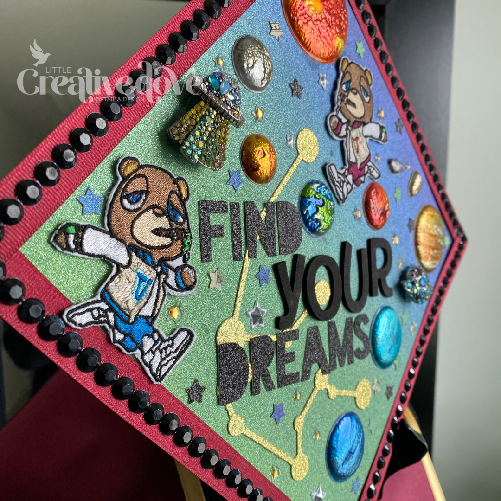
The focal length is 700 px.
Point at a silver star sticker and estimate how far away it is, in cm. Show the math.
Position in the image: (257, 316)
Endpoints: (256, 326), (257, 301)
Size in the image = √((257 - 256)² + (326 - 301)²) = 25 px
True size ≈ 1.3 cm
Distance from the camera = focal length × true size / size in the image = 700 × 1.3 / 25 = 36.4 cm
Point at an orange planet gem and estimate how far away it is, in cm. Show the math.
Position in the image: (258, 158)
Endpoints: (253, 133), (264, 183)
Size in the image = √((264 - 253)² + (183 - 133)²) = 51 px
True size ≈ 2.5 cm
Distance from the camera = focal length × true size / size in the image = 700 × 2.5 / 51 = 34.3 cm
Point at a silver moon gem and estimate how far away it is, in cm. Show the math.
Position in the image: (252, 63)
Endpoints: (243, 35), (261, 92)
Size in the image = √((261 - 243)² + (92 - 35)²) = 60 px
True size ≈ 2.9 cm
Distance from the camera = focal length × true size / size in the image = 700 × 2.9 / 60 = 33.8 cm
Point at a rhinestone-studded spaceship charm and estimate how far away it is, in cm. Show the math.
Position in the image: (210, 120)
Endpoints: (195, 163), (225, 73)
Size in the image = √((225 - 195)² + (163 - 73)²) = 95 px
True size ≈ 4.3 cm
Distance from the camera = focal length × true size / size in the image = 700 × 4.3 / 95 = 31.7 cm
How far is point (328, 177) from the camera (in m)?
0.387
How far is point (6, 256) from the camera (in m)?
0.276
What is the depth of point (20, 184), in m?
0.277
